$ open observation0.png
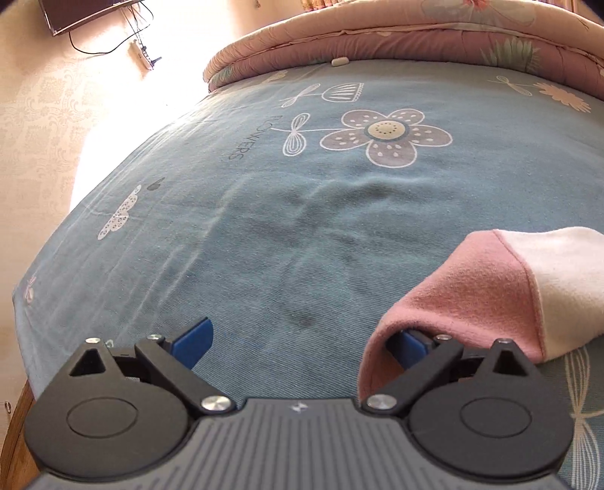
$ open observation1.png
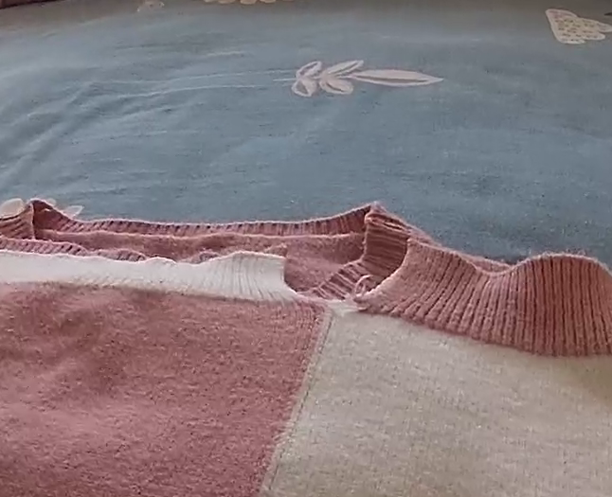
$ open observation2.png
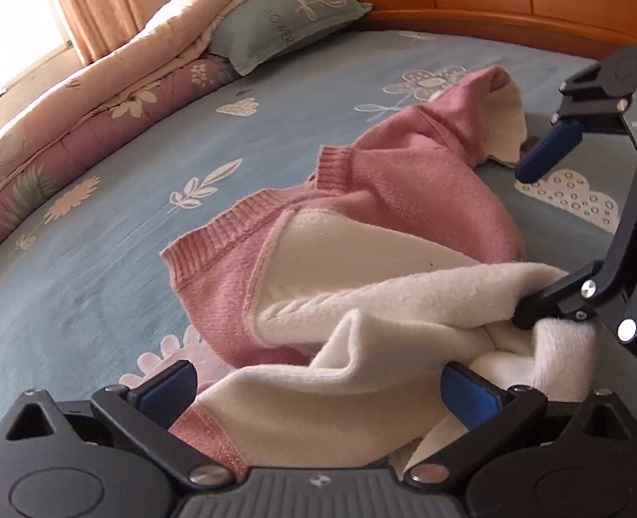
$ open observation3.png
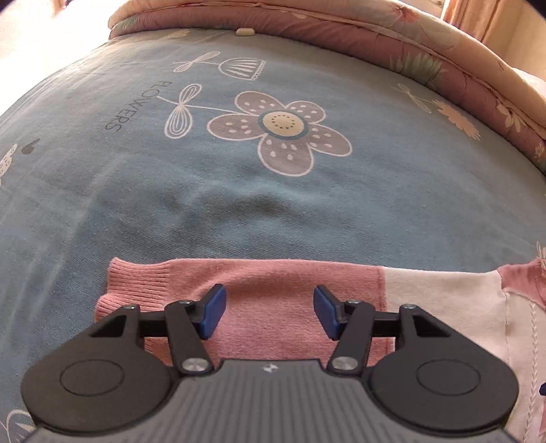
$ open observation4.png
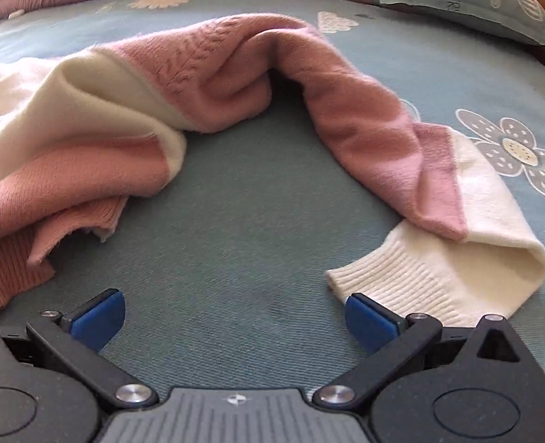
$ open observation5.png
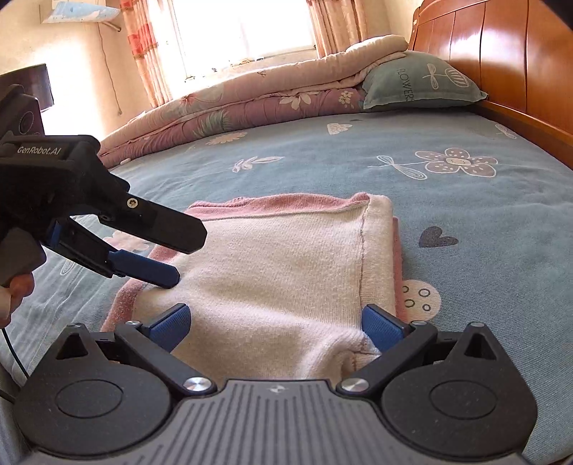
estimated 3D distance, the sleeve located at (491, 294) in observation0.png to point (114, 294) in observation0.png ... 14 inches
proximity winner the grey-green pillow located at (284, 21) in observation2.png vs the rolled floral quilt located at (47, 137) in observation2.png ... the rolled floral quilt
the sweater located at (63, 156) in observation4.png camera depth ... 7 inches
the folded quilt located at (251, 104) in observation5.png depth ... 36 inches
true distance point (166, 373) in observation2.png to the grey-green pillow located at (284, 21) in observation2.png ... 36 inches
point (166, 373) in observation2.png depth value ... 5 inches
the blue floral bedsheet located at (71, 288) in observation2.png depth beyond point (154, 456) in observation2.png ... 14 inches
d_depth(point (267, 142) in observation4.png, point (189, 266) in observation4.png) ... 3 inches
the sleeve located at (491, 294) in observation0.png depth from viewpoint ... 5 inches
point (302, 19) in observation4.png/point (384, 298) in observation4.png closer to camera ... point (384, 298) in observation4.png
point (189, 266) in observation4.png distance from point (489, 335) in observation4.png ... 6 inches
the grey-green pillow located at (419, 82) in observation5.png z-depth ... 25 inches
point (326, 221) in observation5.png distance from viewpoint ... 8 inches
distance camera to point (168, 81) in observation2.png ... 32 inches
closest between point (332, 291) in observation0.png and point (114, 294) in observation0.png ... point (332, 291) in observation0.png
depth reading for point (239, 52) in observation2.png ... 31 inches
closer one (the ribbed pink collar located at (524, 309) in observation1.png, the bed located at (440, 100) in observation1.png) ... the ribbed pink collar
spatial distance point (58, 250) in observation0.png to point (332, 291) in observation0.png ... 24 inches
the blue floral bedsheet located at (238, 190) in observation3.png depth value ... 9 inches
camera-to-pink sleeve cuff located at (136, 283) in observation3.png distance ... 7 inches
